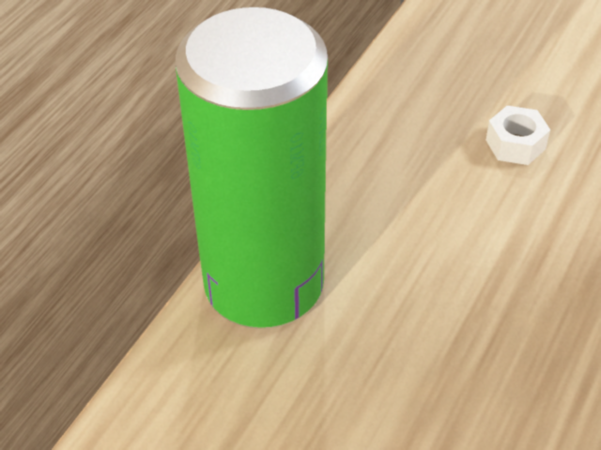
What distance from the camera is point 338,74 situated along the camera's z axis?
47.12 inches

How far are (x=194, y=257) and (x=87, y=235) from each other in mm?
213

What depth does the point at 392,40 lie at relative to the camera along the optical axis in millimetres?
570

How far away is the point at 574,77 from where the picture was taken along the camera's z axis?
0.55 metres

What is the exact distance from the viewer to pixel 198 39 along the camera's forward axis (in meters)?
0.36

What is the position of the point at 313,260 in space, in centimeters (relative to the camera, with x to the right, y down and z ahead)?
(0.5, 1.4, 42.1)

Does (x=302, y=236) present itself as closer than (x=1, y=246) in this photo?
Yes

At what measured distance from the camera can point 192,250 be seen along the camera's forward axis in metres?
1.01

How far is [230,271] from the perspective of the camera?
413 millimetres

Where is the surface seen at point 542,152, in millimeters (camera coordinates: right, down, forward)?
(120, -36, 511)

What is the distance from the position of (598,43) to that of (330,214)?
195 millimetres

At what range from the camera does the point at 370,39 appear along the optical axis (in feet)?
4.11

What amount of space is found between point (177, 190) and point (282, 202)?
22.15 inches

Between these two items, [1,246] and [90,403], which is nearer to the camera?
[90,403]

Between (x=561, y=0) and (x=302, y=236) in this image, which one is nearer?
(x=302, y=236)

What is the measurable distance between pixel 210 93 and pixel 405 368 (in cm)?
15.2

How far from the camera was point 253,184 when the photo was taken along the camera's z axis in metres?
0.37

